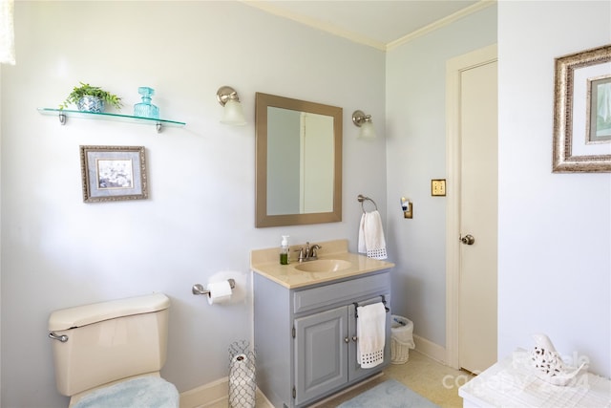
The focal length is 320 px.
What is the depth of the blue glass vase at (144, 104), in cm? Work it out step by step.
Edge pixels: (146, 86), (146, 117)
True size: about 16.0 cm
Apparent size = 117 - 86 = 31 px
Distance from the camera = focal length * true size / apparent size = 320 * 16.0 / 31 = 165.2 cm
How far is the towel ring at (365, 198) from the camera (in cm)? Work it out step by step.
Edge pixels: (357, 195), (378, 210)
True size: about 20.7 cm
Apparent size = sqrt((378 - 357)^2 + (210 - 195)^2) = 26 px
Distance from the camera = focal length * true size / apparent size = 320 * 20.7 / 26 = 254.8 cm
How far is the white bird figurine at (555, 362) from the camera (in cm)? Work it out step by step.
Edge pixels: (534, 339), (588, 368)
True size: about 20.2 cm
Apparent size = sqrt((588 - 534)^2 + (368 - 339)^2) = 61 px
Distance from the camera = focal length * true size / apparent size = 320 * 20.2 / 61 = 106.0 cm
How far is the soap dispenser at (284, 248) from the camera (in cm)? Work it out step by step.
Edge pixels: (284, 235), (283, 264)
True size: about 19.6 cm
Apparent size = sqrt((284 - 283)^2 + (264 - 235)^2) = 29 px
Distance from the camera = focal length * true size / apparent size = 320 * 19.6 / 29 = 216.3 cm
